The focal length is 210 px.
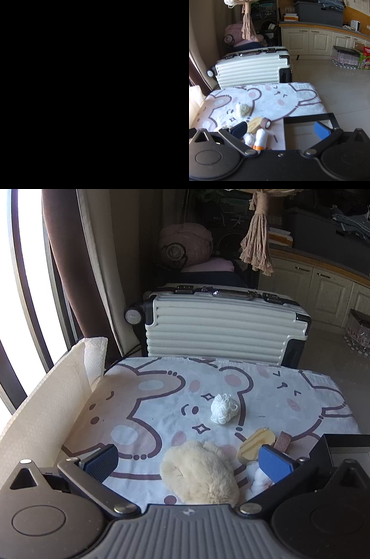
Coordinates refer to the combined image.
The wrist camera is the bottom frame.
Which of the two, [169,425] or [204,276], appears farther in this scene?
[204,276]

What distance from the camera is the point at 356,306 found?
1.14m

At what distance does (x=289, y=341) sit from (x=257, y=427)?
0.969ft

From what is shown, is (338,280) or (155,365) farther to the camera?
(338,280)

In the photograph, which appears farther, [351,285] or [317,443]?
[351,285]

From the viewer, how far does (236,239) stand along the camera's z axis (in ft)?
3.67

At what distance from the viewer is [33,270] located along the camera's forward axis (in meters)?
0.40

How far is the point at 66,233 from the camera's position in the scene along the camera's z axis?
0.35 m

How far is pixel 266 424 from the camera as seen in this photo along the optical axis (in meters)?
0.44

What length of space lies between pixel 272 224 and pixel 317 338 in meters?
1.06

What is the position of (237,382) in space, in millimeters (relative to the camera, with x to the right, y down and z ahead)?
(141, 22, 558)

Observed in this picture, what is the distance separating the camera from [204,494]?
26.2cm

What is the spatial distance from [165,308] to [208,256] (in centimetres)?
38.5

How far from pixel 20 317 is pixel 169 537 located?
1.824 feet

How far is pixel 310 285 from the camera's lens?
3.818 ft

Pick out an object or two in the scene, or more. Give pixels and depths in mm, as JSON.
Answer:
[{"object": "cream fluffy plush", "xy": [199, 473], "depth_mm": 282}, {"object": "bear-print cloth", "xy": [274, 388], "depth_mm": 538}, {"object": "white yarn ball", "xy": [223, 408], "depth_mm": 425}, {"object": "wooden block", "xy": [255, 441], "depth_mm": 381}, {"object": "white foam sheet", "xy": [46, 405], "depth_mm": 351}, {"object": "white ribbed suitcase", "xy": [223, 326], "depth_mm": 573}]

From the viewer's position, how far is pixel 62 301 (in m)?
0.52

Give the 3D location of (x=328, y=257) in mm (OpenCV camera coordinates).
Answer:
(1051, -908, 1139)
